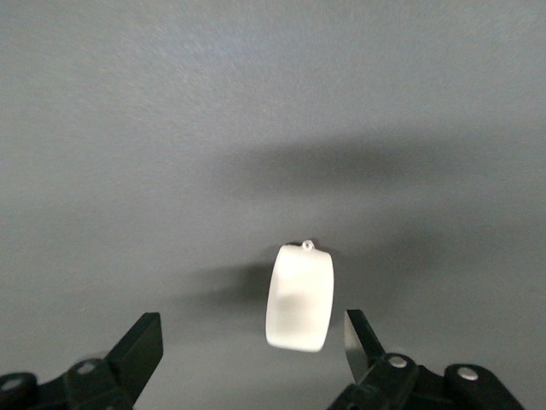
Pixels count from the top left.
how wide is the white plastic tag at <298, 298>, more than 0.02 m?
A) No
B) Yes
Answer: B
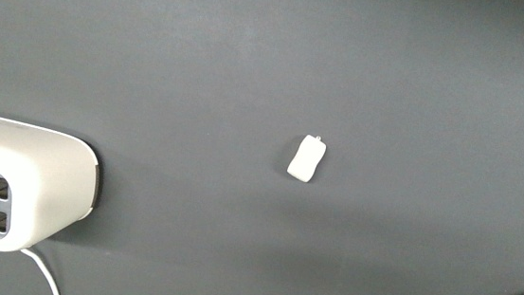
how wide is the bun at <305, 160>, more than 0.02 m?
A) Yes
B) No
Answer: A
